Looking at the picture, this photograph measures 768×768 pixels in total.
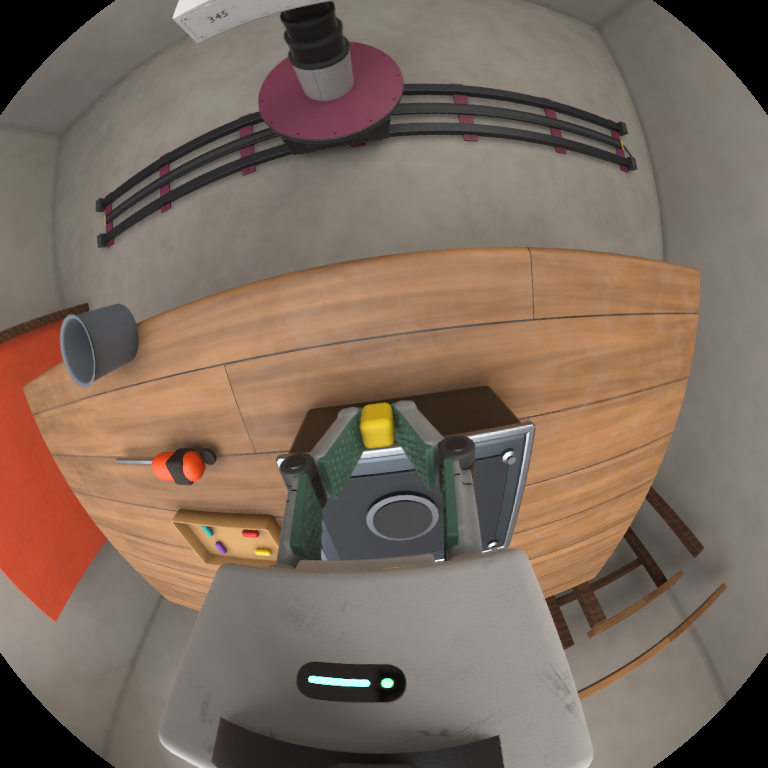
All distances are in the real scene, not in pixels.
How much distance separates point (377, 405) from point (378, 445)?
0.076 ft

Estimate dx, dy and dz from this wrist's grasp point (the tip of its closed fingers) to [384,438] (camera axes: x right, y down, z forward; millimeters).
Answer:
(3, 1, -14)

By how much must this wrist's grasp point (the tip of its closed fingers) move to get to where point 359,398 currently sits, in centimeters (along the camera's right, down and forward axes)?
(-2.6, -1.0, 16.7)

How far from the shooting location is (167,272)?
0.949 metres

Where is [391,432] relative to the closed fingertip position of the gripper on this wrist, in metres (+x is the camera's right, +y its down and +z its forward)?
(0.006, -0.002, -0.014)

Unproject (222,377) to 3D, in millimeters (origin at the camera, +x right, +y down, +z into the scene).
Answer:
(-199, -8, 309)

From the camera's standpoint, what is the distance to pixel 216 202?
856 millimetres

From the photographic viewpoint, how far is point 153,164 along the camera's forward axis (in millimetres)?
698

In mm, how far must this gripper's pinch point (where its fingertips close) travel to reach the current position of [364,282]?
176

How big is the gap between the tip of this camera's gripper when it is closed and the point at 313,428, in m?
0.139

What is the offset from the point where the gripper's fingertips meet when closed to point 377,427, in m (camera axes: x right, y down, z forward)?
(-0.001, -0.005, -0.017)

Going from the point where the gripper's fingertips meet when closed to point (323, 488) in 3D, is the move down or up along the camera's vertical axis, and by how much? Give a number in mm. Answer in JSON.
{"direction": "down", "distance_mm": 23}

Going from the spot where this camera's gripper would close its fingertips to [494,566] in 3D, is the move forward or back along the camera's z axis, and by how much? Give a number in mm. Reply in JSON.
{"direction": "back", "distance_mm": 109}

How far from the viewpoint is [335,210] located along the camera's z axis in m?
0.911

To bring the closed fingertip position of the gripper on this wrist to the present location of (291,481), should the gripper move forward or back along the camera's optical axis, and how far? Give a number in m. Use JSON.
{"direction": "back", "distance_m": 0.046}

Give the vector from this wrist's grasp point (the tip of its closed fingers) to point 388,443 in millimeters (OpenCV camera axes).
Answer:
(5, 4, -13)

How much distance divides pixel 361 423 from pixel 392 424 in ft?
0.052

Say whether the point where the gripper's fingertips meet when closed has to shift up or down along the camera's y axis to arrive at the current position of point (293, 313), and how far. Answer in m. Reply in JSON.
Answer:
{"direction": "up", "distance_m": 0.101}

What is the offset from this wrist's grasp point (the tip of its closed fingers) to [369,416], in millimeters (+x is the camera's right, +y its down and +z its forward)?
(-5, -9, -11)

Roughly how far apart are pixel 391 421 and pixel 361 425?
0.015m
